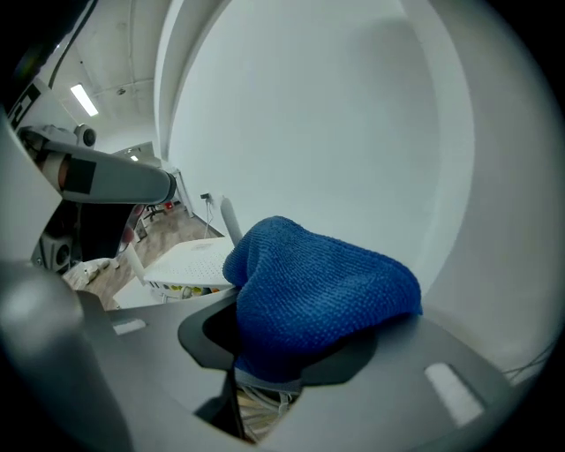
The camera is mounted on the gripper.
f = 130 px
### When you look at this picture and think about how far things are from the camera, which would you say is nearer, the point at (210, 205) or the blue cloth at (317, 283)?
The blue cloth at (317, 283)

